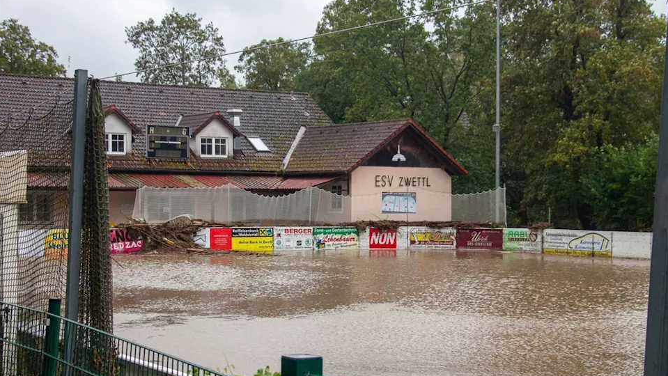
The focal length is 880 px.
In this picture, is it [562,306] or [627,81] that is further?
[627,81]

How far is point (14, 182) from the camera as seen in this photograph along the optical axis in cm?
954

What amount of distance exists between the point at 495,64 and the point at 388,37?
678 centimetres

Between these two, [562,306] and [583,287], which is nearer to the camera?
[562,306]

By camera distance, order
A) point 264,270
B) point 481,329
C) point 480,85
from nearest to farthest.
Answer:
point 481,329
point 264,270
point 480,85

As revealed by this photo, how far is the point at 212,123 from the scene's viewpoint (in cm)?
4500

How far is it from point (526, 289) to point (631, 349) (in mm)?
8809

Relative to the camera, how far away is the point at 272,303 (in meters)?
19.7

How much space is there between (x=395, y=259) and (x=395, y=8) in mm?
23135

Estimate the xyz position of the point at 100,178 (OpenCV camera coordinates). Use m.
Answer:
(-2.18, -0.09, 8.21)

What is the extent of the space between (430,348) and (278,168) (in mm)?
33144

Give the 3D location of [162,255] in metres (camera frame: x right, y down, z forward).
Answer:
(-6.52, 2.59, 33.54)

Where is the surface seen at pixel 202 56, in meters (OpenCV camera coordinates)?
(-11.40, -11.43, 76.25)

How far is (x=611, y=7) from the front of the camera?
42914 mm

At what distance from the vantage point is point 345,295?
2116cm

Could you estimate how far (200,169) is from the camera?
145ft

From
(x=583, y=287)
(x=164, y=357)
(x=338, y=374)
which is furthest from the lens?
(x=583, y=287)

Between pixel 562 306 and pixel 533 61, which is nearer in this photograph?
pixel 562 306

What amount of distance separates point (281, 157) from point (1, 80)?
1455cm

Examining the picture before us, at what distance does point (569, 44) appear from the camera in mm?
42543

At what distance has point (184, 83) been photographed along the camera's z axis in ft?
261

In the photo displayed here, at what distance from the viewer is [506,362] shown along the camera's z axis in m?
12.7

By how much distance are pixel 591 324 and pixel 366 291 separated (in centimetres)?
671
